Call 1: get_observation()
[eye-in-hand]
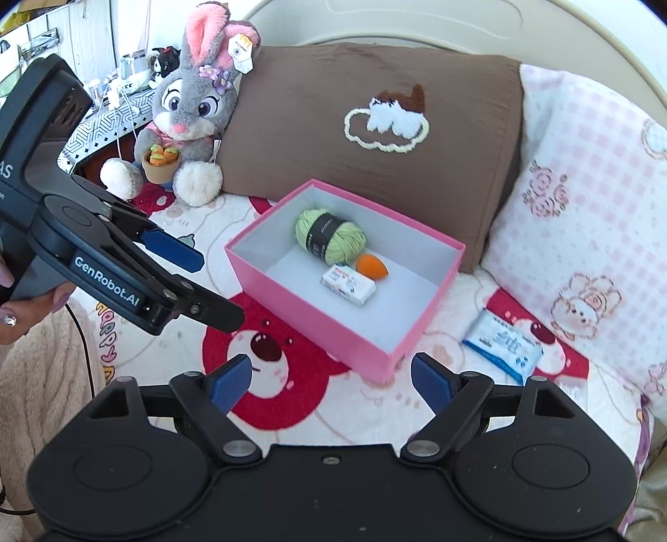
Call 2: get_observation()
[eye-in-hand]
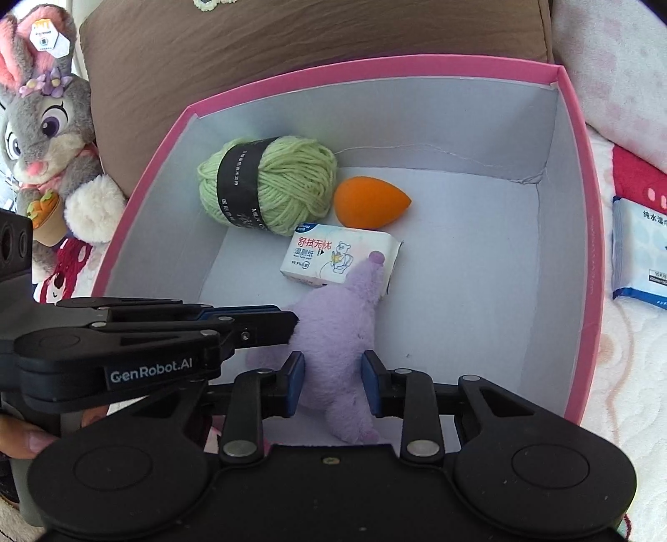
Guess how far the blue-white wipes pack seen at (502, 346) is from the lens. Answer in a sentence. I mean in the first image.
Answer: Along the camera's viewing axis, the blue-white wipes pack seen at (502, 346) is 40cm out.
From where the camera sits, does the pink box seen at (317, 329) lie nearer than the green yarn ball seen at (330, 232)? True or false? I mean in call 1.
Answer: true
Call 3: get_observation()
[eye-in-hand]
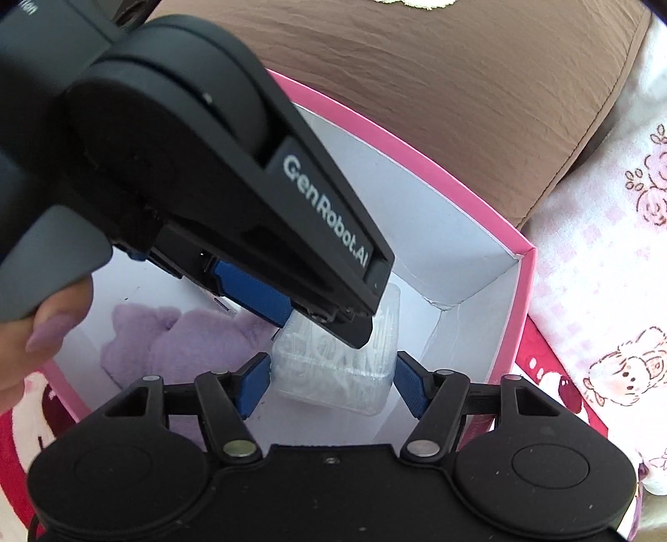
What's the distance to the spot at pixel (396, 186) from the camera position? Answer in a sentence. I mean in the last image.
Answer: The distance from the camera to the spot at pixel (396, 186) is 19cm.
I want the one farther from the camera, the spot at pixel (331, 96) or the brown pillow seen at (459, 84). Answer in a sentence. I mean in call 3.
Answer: In terms of distance to the camera, between the spot at pixel (331, 96) and the brown pillow seen at (459, 84) the larger belongs to the spot at pixel (331, 96).
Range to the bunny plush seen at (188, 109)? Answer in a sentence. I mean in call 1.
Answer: The camera's distance to the bunny plush seen at (188, 109) comes out to 53cm.
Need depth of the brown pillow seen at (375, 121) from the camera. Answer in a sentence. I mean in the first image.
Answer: The brown pillow seen at (375, 121) has a depth from the camera of 44cm.
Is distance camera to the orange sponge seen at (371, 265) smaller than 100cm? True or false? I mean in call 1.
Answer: true
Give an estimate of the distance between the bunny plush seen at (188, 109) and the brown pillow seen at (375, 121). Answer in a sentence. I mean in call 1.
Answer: The straight-line distance between the bunny plush seen at (188, 109) and the brown pillow seen at (375, 121) is 40cm.
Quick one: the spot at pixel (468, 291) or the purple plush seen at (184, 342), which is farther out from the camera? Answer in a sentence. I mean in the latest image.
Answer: Between the spot at pixel (468, 291) and the purple plush seen at (184, 342), the one that lies farther from the camera is the spot at pixel (468, 291).
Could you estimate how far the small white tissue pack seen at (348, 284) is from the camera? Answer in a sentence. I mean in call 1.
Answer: The small white tissue pack seen at (348, 284) appears at a camera distance of 48cm.
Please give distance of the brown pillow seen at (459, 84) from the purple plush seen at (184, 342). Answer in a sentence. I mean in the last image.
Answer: The distance of the brown pillow seen at (459, 84) from the purple plush seen at (184, 342) is about 23cm.
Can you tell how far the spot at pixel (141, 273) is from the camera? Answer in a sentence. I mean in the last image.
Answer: The camera's distance to the spot at pixel (141, 273) comes out to 20cm.
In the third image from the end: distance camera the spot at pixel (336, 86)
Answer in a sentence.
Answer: The camera's distance to the spot at pixel (336, 86) comes out to 47cm.
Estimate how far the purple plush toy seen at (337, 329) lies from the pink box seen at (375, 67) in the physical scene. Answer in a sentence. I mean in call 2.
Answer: A string stretched from the pink box seen at (375, 67) to the purple plush toy seen at (337, 329) would measure 15cm.
